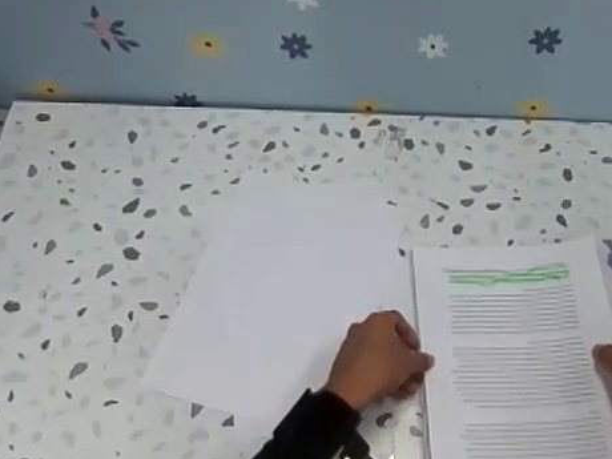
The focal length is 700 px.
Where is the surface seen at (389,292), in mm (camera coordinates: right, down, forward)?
(93, 71, 775)

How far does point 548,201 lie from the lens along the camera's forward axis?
0.834m

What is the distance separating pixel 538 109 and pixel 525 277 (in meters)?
0.249

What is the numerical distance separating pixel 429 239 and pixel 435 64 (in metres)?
0.218

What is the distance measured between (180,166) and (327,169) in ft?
0.598

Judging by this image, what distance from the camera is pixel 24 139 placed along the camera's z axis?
936 millimetres

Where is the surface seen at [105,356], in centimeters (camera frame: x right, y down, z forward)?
(-21.0, 13.5, 76.1)

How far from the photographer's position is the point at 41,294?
806mm

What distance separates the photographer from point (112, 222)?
0.854 meters

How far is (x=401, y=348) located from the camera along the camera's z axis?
681 mm

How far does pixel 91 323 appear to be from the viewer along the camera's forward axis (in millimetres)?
783

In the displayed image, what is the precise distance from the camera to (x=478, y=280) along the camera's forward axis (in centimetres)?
77.4

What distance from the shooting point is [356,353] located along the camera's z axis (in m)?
0.652

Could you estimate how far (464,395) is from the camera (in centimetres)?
70.0

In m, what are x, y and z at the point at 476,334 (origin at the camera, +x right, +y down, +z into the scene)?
(0.184, 0.114, 0.738)

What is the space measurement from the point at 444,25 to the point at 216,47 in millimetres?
275
